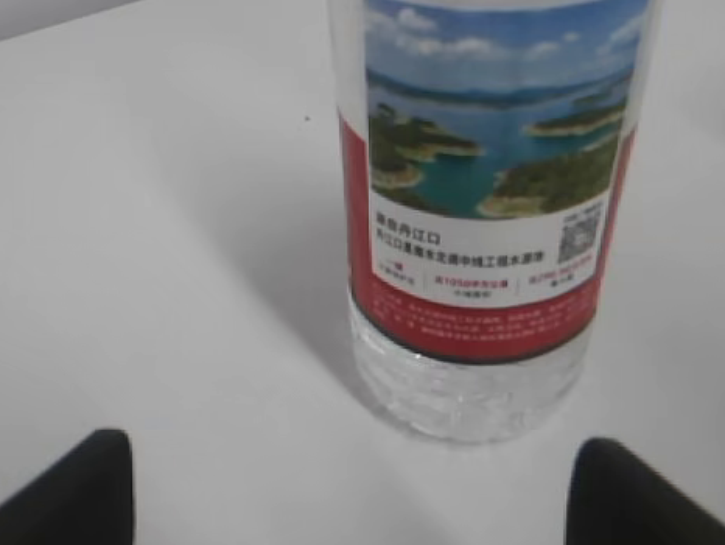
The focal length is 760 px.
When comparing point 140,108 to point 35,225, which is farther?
point 140,108

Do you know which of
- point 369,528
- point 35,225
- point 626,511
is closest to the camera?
point 626,511

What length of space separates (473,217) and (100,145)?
21.9 cm

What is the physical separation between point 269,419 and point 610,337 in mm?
98

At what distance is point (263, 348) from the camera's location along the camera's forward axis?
224 mm

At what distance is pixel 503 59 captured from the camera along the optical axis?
12.4cm

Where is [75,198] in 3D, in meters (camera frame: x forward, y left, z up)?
(0.289, 0.109, 0.028)

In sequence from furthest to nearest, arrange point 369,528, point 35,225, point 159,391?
point 35,225 → point 159,391 → point 369,528

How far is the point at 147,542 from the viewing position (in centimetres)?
18.0

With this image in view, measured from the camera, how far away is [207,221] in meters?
0.27

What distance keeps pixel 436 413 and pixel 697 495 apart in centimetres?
6.2

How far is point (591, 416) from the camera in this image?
19.9cm

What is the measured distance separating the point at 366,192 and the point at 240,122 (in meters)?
0.18

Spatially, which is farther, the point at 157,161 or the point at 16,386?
the point at 157,161

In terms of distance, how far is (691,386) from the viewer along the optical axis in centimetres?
20.4

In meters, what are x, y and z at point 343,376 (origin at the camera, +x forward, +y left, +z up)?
(0.214, 0.005, -0.029)

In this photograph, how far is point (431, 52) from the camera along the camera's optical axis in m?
0.13

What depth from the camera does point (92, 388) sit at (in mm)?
217

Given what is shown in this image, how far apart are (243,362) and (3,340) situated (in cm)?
7.7

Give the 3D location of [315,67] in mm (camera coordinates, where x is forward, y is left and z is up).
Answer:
(358, 22, 96)

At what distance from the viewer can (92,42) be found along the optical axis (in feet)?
1.29

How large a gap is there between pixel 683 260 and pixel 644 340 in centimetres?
3.9

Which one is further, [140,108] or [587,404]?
[140,108]
